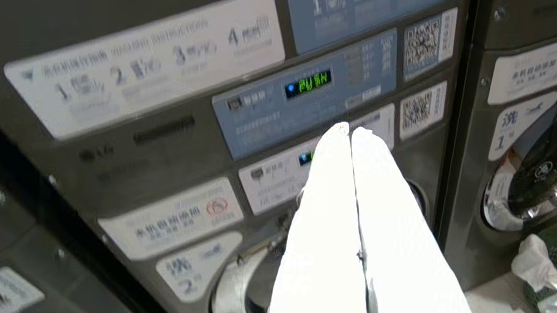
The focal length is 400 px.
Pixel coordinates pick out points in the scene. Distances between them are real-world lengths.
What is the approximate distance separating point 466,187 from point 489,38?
1.340 ft

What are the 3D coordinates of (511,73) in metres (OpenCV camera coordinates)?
(0.438, -0.157, 0.723)

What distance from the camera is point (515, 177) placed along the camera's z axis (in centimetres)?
97.5

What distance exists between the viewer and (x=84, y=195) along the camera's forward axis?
54.8 centimetres

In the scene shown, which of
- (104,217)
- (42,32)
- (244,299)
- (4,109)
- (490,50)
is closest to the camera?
(42,32)

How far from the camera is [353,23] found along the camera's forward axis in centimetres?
53.4

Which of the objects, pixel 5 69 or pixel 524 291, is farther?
pixel 524 291

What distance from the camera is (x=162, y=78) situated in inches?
18.86

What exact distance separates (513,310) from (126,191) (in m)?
1.342

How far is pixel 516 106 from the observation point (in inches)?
30.99

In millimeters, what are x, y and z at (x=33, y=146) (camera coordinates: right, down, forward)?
(-280, -11, 488)

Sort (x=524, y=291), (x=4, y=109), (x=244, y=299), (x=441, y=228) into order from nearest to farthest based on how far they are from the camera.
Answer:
1. (x=4, y=109)
2. (x=244, y=299)
3. (x=441, y=228)
4. (x=524, y=291)

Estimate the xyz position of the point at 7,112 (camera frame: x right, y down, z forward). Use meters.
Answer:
(-0.284, -0.046, 0.451)

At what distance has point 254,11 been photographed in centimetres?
47.2

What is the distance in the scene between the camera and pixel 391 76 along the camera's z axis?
623 mm

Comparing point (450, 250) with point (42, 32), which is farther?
point (450, 250)

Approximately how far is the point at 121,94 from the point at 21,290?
353mm

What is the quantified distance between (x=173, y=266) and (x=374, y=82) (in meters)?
0.449

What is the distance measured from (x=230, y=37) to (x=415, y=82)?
1.111 feet

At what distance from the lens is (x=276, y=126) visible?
58.6 cm

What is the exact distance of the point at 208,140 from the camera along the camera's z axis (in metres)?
0.557

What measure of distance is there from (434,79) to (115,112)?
1.654 feet
